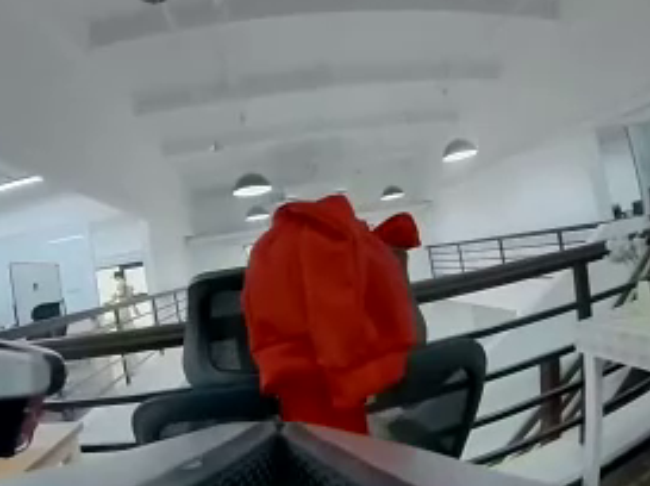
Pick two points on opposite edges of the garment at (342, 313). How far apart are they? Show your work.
Actual size ≈ 18.0 cm
Opposite edges: (244, 295), (417, 327)
Size in the image = √((417 − 244)² + (327 − 295)²) = 176 px
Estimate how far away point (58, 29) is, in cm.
263.6
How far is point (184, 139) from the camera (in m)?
5.22
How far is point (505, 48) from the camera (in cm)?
409.3
